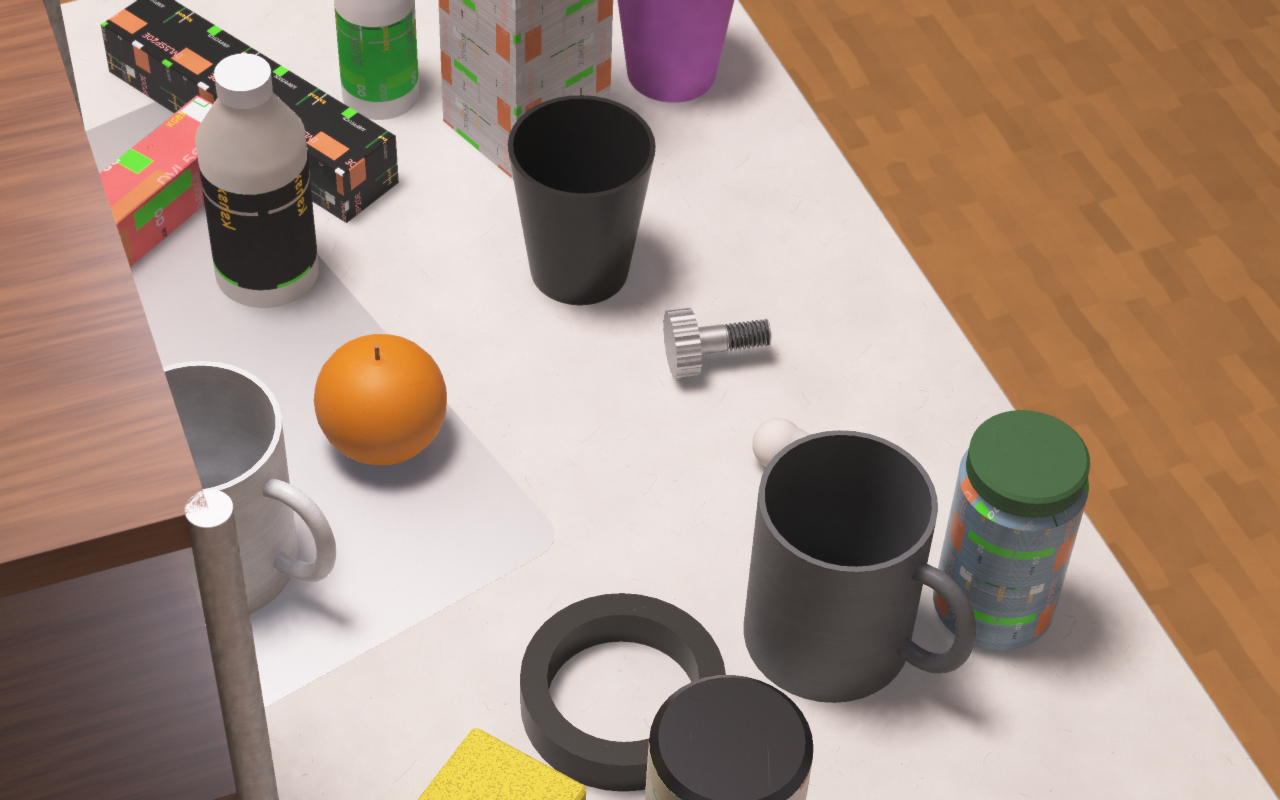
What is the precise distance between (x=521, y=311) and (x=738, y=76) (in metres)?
0.25

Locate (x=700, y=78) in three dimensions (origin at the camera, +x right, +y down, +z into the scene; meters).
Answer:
(0.038, -0.201, 1.490)

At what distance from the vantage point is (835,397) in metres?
1.35

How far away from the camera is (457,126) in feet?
4.83

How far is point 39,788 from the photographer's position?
799 millimetres

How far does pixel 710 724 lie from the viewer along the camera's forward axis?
107.2 cm

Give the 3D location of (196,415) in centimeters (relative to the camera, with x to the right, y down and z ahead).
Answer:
(-23.0, 0.8, 123.4)

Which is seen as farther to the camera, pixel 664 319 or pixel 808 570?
pixel 664 319

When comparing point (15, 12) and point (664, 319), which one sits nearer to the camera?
point (15, 12)

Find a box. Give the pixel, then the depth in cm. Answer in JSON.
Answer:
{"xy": [183, 69], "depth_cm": 144.7}

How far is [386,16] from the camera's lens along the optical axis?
1.42 meters

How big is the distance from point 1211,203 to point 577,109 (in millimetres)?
1424

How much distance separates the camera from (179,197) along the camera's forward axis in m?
1.40

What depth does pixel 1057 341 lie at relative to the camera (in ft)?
8.12

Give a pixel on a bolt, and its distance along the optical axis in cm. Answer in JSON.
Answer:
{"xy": [706, 339], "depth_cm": 133.8}

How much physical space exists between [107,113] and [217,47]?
83 mm

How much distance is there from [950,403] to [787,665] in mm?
221

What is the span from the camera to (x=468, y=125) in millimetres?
1459

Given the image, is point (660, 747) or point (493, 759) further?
point (493, 759)
